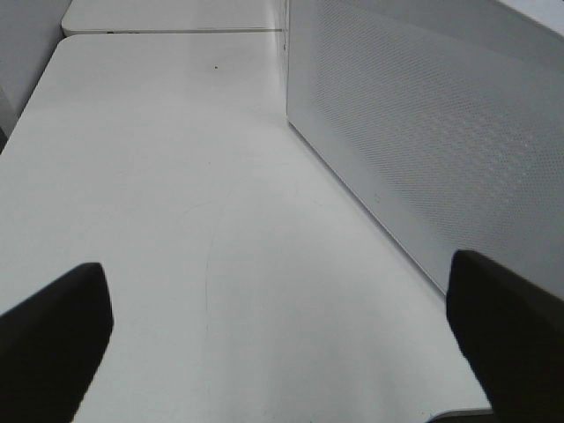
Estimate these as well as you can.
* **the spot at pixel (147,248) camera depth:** 42.3 cm
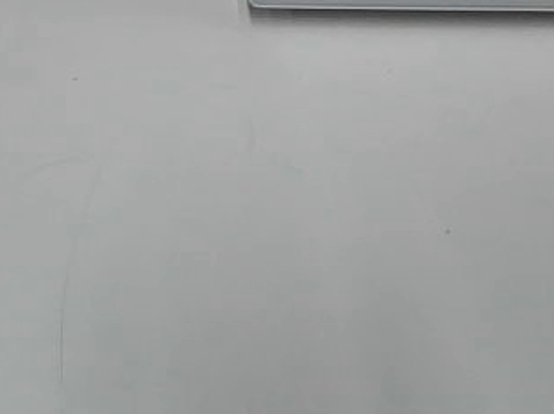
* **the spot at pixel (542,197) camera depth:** 46.0 cm
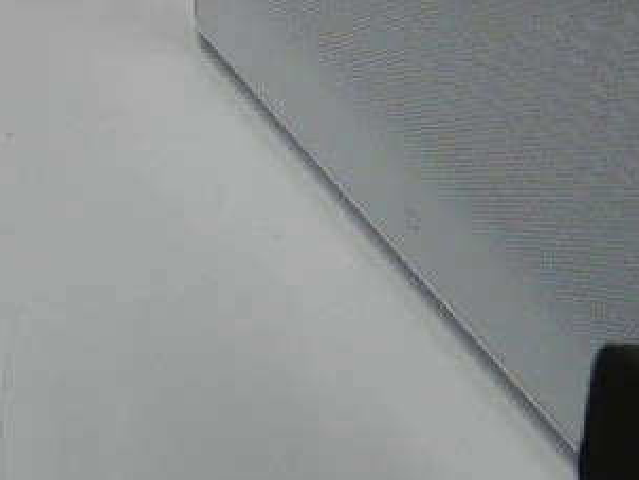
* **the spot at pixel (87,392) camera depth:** 40.1 cm
